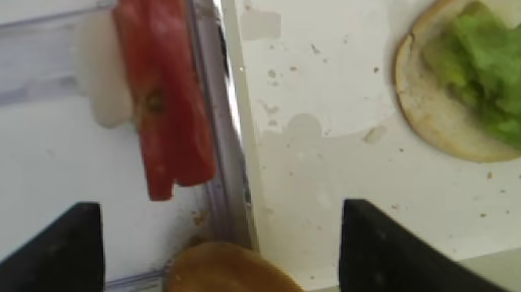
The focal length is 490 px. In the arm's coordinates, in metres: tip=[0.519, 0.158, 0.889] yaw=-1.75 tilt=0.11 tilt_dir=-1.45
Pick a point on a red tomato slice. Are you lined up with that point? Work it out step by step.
Red tomato slice: pixel (192, 165)
Spot straight below the gripper: (205, 153)
Offset right in the picture ~ -0.004 m
Offset up in the picture ~ -0.005 m
Picture right, in the arm's axes = (cos(yaw), sin(yaw)) = (cos(-1.75), sin(-1.75)) = (-0.178, -0.984)
Picture up, in the arm's axes = (-sin(yaw), cos(yaw)) = (0.984, -0.178)
Move = offset right * picture right + offset up * picture up = -0.004 * (-0.178, -0.984) + (-0.005) * (0.984, -0.178) = (-0.004, 0.005) m
New position = tip + move = (0.519, 0.158) + (-0.004, 0.005) = (0.515, 0.163) m
Length of the move = sqrt((-0.004)**2 + 0.005**2) = 0.006 m
Lined up (within 0.02 m)? 0.006 < 0.02, so yes
